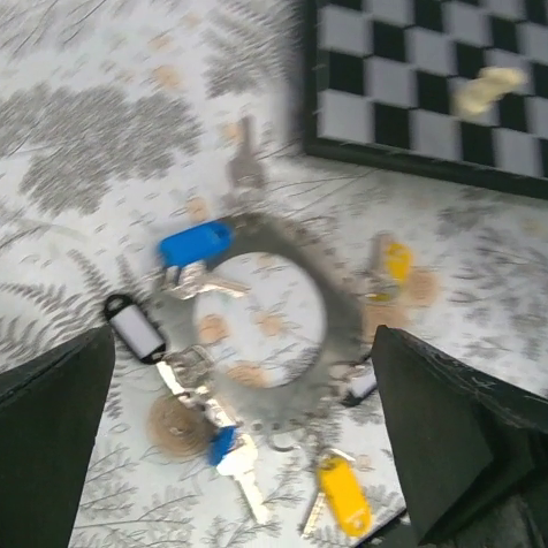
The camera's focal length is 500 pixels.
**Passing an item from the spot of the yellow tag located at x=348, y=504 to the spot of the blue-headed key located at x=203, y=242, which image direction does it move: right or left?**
left

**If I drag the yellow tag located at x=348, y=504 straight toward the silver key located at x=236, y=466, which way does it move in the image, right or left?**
left

